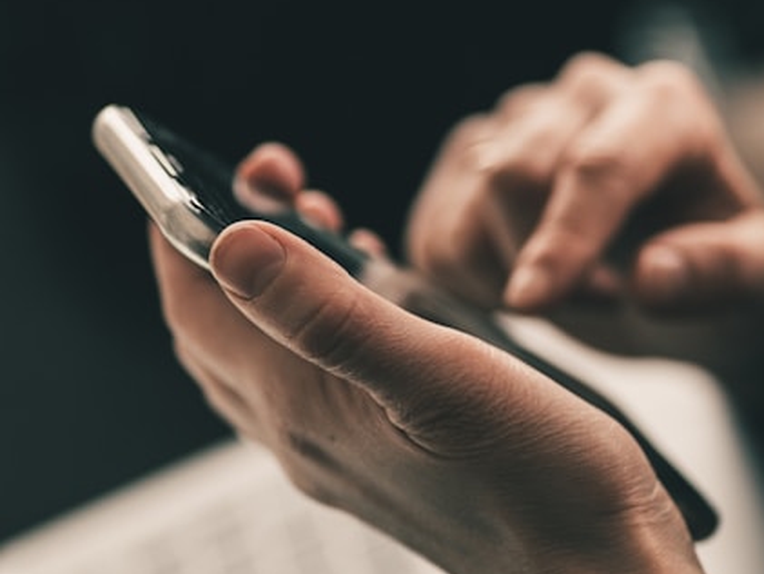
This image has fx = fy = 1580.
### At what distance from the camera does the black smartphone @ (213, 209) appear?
29.0 cm.

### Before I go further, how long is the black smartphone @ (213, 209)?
13.8 cm.

